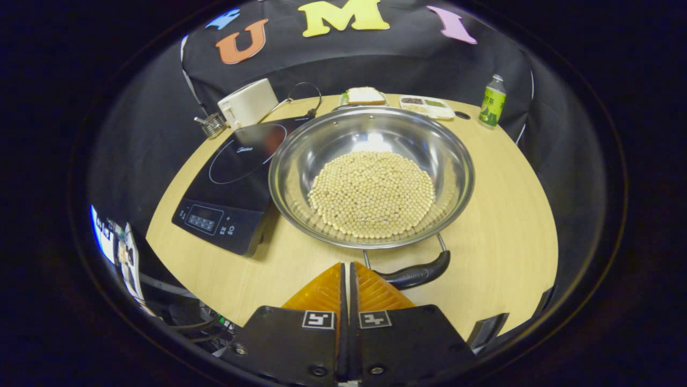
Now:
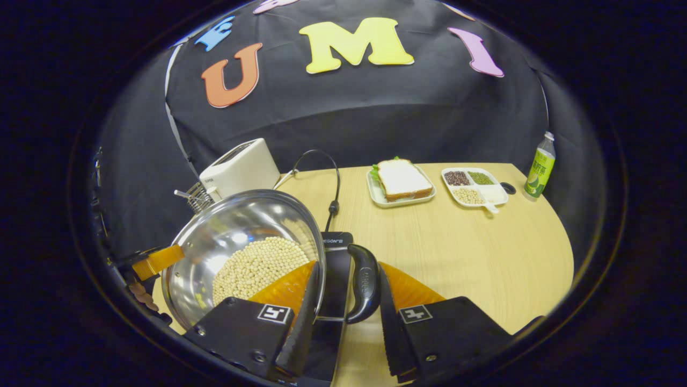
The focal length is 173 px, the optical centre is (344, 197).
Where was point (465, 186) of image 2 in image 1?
[416, 104]
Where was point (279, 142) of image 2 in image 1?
[279, 82]
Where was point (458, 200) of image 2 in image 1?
[404, 109]
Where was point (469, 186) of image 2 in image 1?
[420, 104]
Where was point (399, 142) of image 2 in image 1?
[374, 80]
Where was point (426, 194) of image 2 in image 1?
[379, 106]
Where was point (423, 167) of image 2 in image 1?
[388, 94]
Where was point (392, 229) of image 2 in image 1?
hidden
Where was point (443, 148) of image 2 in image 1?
[414, 88]
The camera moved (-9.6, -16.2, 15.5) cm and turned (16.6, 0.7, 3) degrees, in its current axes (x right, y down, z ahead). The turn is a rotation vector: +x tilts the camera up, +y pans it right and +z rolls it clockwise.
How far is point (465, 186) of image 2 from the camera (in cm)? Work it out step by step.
Match in image 1: (416, 104)
Lens distortion: too large to triangulate
Depth by eye ≈ 34.7 cm
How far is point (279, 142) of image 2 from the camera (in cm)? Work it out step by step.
Match in image 1: (279, 82)
Lens distortion: too large to triangulate
Depth by eye ≈ 60.3 cm
